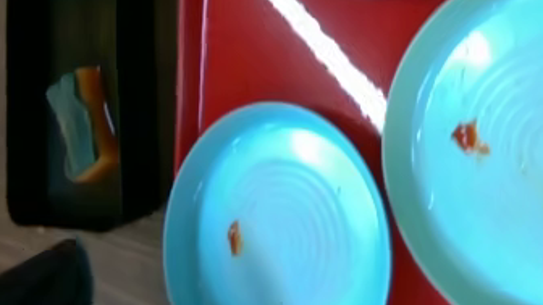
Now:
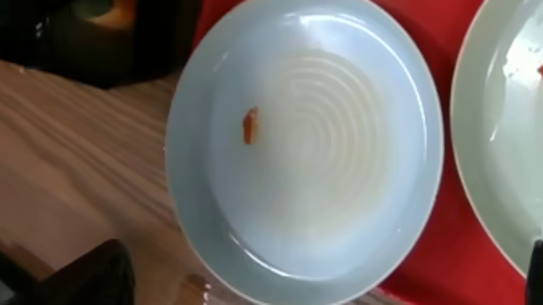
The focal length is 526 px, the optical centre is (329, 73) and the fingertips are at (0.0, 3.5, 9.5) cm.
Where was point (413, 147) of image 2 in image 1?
[366, 227]
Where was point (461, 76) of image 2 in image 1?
[388, 156]
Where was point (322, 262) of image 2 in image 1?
out of view
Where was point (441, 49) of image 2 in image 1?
[368, 136]
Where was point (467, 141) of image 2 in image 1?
[408, 211]
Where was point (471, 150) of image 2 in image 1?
[413, 220]
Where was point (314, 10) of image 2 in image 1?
[264, 126]
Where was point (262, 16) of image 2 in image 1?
[224, 140]
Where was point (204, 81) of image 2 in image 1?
[188, 208]
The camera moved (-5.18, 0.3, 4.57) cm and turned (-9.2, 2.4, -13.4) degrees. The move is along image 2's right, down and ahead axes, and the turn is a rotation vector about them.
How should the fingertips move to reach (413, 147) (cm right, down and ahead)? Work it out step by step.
Match in image 1: (366, 227)
Lens distortion: small
Corrected for the turn = (366, 227) rotated by (9.2, -2.4, 13.4) degrees = (317, 141)
Disparity in x = 317 - 413 = -96 px
Pixels from centre = 317 - 329 = -12 px
Depth = (focal length * move right - pixels from centre * move ahead) / disparity = (526 * (-5.18) - (-12) * 4.57) / (-96) = (-2724.68 - (-54.84)) / (-96) = -2669.84 / (-96) = 27.8 cm
Right of the camera = (x - centre x) * depth / focal length = (413 - 329) * 27.8 / 526 = 4.4 cm
Down from the camera = (y - centre y) * depth / focal length = (147 - 73) * 27.8 / 526 = 3.9 cm
Offset = (right, down, depth) - fingertips = (4.4, 3.9, 27.8) - (0.0, 3.5, 9.5) = (4.4, 0.4, 18.3) cm
Would the fingertips close on that exact spot? no
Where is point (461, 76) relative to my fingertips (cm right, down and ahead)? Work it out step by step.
Match in image 1: (388, 156)
Lens distortion: small
Corrected for the turn = (388, 156) rotated by (9.2, -2.4, 13.4) degrees = (355, 80)
Disparity in x = 355 - 461 = -106 px
Pixels from centre = 355 - 329 = 26 px
Depth = (focal length * move right - pixels from centre * move ahead) / disparity = (526 * (-5.18) - 26 * 4.57) / (-106) = (-2724.68 - 118.82) / (-106) = -2843.5 / (-106) = 26.8 cm
Right of the camera = (x - centre x) * depth / focal length = (461 - 329) * 26.8 / 526 = 6.7 cm
Down from the camera = (y - centre y) * depth / focal length = (76 - 73) * 26.8 / 526 = 0.2 cm
Offset = (right, down, depth) - fingertips = (6.7, 0.2, 26.8) - (0.0, 3.5, 9.5) = (6.7, -3.3, 17.3) cm
Would the fingertips close on that exact spot? no
